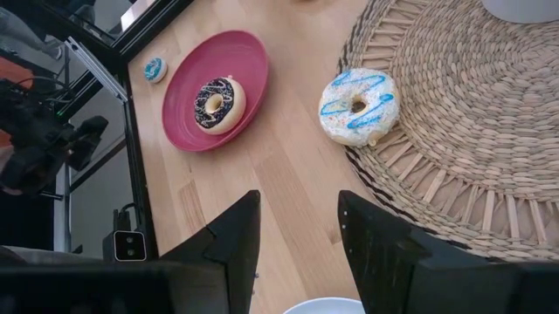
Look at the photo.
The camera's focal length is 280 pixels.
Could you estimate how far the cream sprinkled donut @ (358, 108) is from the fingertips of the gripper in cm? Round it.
approx. 21cm
